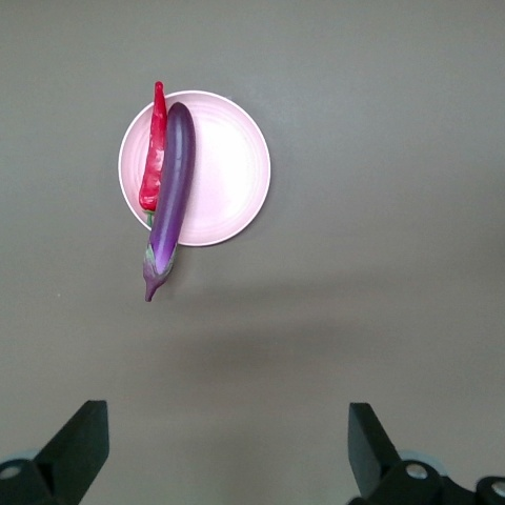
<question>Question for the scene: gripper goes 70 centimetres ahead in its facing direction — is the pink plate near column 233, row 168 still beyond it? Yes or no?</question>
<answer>No.</answer>
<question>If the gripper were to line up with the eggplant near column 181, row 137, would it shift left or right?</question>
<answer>Easy: left.</answer>
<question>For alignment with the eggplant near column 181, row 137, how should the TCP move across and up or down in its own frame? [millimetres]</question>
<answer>Move the gripper 81 millimetres to the left and 179 millimetres up.</answer>
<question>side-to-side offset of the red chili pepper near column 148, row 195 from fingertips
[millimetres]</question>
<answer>My estimate is 128 millimetres to the left.</answer>
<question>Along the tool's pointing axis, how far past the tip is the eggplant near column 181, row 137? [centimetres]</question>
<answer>Approx. 35.2 centimetres.</answer>
